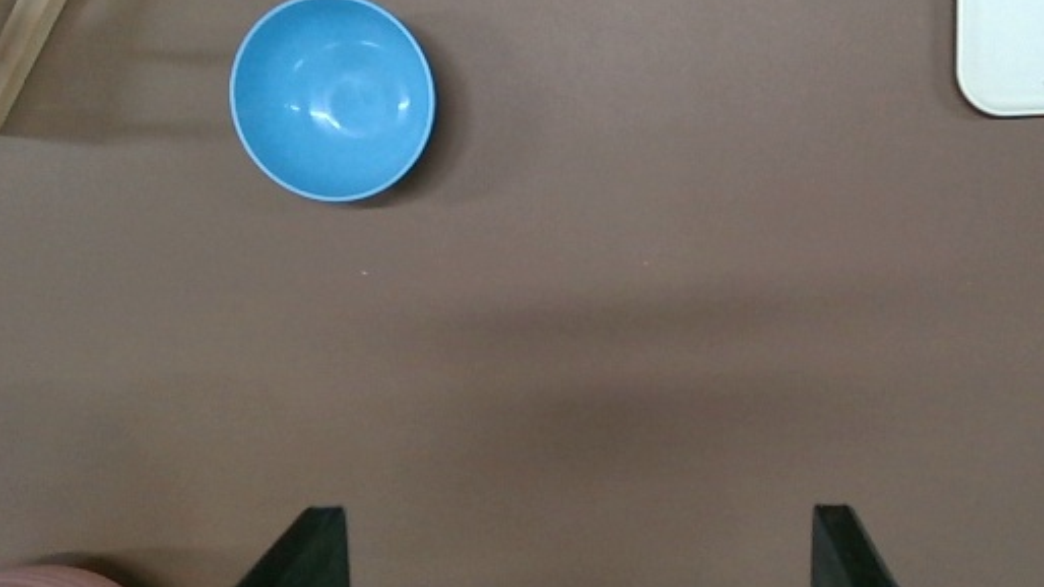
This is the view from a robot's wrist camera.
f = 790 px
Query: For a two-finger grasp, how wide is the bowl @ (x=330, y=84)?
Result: 13.2 centimetres
